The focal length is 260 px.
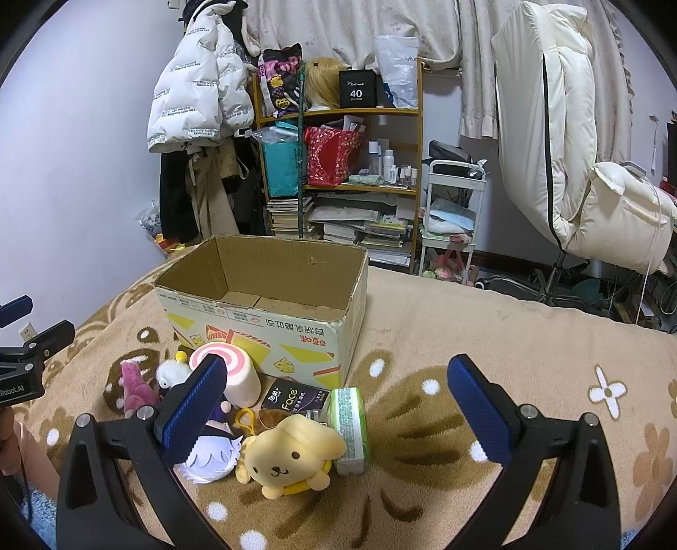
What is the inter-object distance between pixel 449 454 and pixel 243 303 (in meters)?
0.360

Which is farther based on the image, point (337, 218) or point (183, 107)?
point (337, 218)

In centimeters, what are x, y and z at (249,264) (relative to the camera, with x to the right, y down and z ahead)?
(-13.5, -2.5, 38.6)

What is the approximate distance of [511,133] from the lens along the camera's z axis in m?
0.599

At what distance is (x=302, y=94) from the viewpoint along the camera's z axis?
850 mm

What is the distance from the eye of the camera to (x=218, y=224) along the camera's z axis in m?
1.151

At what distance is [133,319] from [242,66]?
105.4 cm

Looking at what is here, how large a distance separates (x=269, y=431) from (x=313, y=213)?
105.9 centimetres

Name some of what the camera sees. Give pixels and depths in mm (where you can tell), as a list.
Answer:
- pink swirl roll cushion [231, 368]
- yellow dog plush [288, 453]: 169 mm
- white chair [571, 169]
- purple-and-white doll [212, 453]: 175 mm
- pink plush [133, 387]: 213 mm
- empty cardboard box [262, 313]: 229 mm

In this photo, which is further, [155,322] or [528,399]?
[155,322]

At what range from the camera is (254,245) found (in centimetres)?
36.6

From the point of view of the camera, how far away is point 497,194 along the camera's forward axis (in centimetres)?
103.6

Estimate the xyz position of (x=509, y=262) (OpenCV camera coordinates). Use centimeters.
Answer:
(91.0, -9.3, 116.6)

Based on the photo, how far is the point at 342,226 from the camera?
114.3 cm

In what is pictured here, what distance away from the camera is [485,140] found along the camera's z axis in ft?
3.029

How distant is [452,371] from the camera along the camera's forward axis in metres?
0.099

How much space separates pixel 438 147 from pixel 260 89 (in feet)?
2.516

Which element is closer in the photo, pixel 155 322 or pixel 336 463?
pixel 336 463
